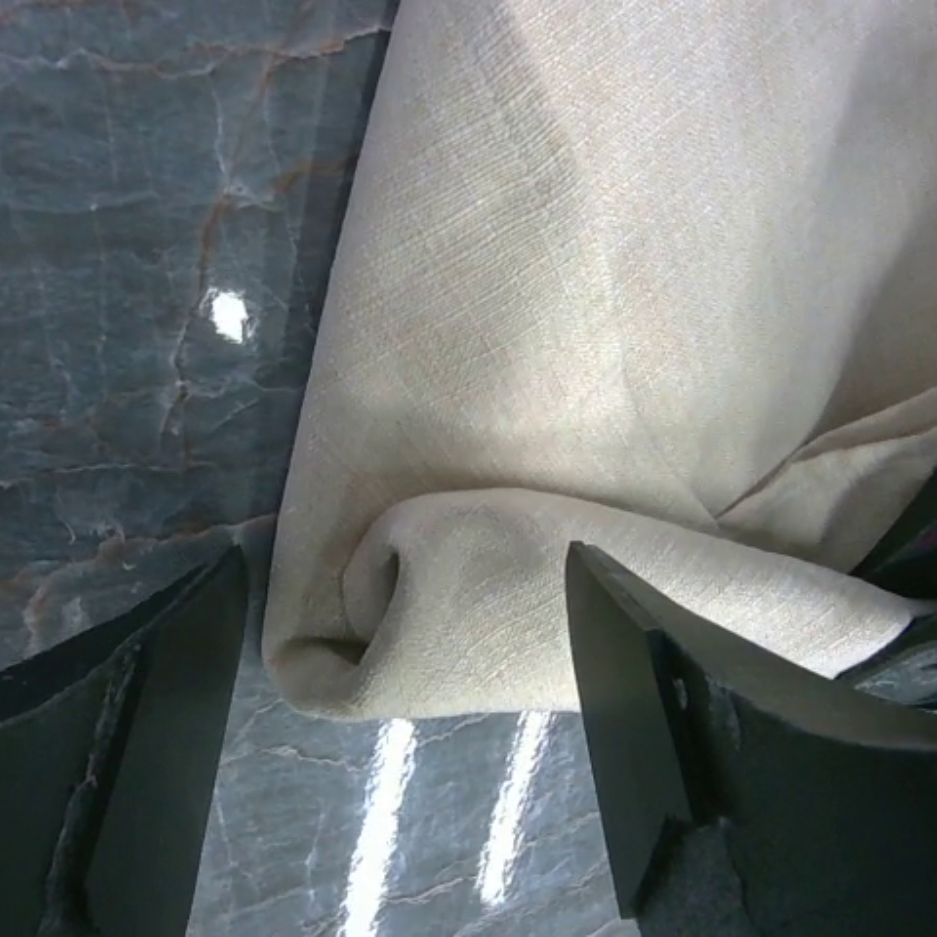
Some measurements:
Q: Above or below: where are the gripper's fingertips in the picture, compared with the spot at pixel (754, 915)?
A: The gripper's fingertips appear above the spot at pixel (754, 915) in the picture.
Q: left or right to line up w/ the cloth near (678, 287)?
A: Right, judging by the image.
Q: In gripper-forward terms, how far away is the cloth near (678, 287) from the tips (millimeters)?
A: The cloth near (678, 287): 72 mm.
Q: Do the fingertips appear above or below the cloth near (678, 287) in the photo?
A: In the photo, the fingertips are below the cloth near (678, 287).
